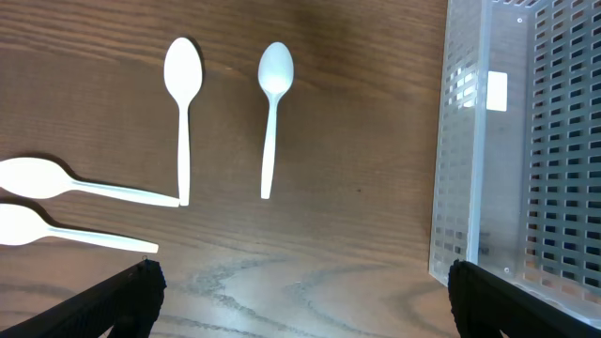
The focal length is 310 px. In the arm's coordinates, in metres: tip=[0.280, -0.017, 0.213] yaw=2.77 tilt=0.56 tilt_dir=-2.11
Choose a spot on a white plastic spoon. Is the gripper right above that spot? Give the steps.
White plastic spoon: at (23, 226)
Going straight down, the gripper lands at: (279, 221)
Gap right in the picture ≈ -0.243 m
Gap up in the picture ≈ -0.007 m
Picture right, in the arm's axes = (cos(yaw), sin(yaw)) = (cos(2.77), sin(2.77)) = (-0.932, 0.363)
Picture up, in the arm's axes = (-sin(yaw), cos(yaw)) = (-0.363, -0.932)
Move = gap right × picture right + gap up × picture up = -0.243 × (-0.932, 0.363) + (-0.007) × (-0.363, -0.932) = (0.229, -0.082) m
Target = tip + move = (0.280, -0.017) + (0.229, -0.082) = (0.509, -0.099) m
Distance to move = √(0.229² + (-0.082)²) = 0.243 m
Lined up (within 0.02 m)? 0.243 ≥ 0.02, so no
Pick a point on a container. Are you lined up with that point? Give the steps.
Container: at (516, 211)
Going straight down, the gripper lands at: (279, 221)
Gap right in the picture ≈ 0.268 m
Gap up in the picture ≈ 0.011 m
Picture right, in the arm's axes = (cos(yaw), sin(yaw)) = (cos(2.77), sin(2.77)) = (-0.932, 0.363)
Picture up, in the arm's axes = (-sin(yaw), cos(yaw)) = (-0.363, -0.932)
Move = gap right × picture right + gap up × picture up = 0.268 × (-0.932, 0.363) + 0.011 × (-0.363, -0.932) = (-0.254, 0.087) m
Target = tip + move = (0.280, -0.017) + (-0.254, 0.087) = (0.026, 0.070) m
Distance to move = √((-0.254)² + 0.087²) = 0.268 m
Lined up (within 0.02 m)? 0.268 ≥ 0.02, so no
